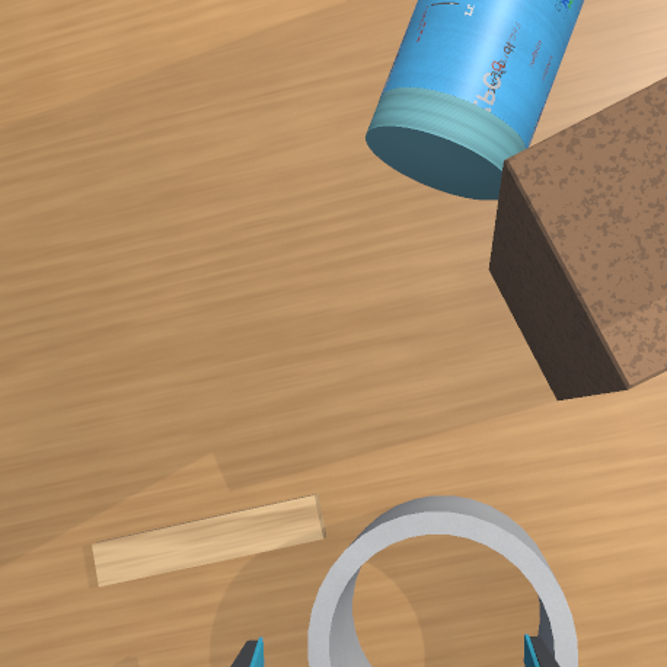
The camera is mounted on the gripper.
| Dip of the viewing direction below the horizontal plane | 77 deg |
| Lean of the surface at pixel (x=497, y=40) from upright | 74 deg |
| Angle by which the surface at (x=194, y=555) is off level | 0 deg |
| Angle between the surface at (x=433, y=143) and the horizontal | 90 deg |
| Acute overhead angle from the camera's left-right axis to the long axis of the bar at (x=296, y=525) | 12 deg |
